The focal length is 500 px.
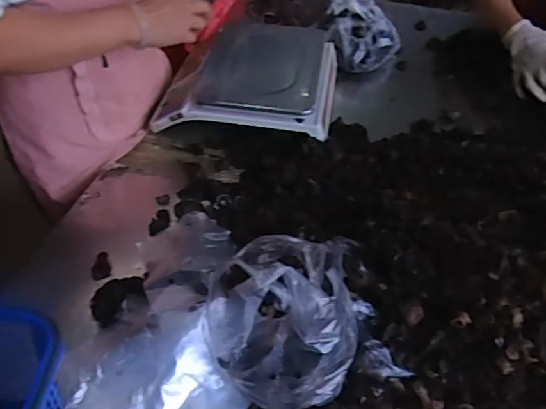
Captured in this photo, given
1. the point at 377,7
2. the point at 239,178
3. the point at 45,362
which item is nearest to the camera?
the point at 45,362

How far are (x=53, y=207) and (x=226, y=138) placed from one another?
1.191 feet

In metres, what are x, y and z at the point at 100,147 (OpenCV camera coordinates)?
(-0.309, -0.103, 0.901)

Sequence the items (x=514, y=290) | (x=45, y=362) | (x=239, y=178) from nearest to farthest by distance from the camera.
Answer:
(x=45, y=362)
(x=514, y=290)
(x=239, y=178)

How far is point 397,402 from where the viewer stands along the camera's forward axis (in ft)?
2.00

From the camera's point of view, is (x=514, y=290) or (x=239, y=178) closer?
(x=514, y=290)

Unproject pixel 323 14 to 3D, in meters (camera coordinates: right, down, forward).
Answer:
(0.122, -0.459, 1.209)

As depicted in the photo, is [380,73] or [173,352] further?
[380,73]

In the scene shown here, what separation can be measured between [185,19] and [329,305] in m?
0.51

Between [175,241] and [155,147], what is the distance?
0.30m

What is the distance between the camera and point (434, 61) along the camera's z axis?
1.23m

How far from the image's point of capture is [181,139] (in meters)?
0.98

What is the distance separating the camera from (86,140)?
0.89 metres

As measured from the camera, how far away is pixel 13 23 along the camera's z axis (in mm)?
658

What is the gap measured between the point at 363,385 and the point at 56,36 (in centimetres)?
63.0

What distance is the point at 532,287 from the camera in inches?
23.33

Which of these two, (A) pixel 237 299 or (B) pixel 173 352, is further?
(B) pixel 173 352

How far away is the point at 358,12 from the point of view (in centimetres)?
117.2

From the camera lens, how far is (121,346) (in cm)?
61.7

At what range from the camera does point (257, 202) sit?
0.82m

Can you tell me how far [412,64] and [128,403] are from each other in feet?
3.34

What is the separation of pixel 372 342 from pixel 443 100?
68.4 centimetres

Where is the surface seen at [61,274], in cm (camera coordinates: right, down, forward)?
(-33.2, 11.0, 78.8)
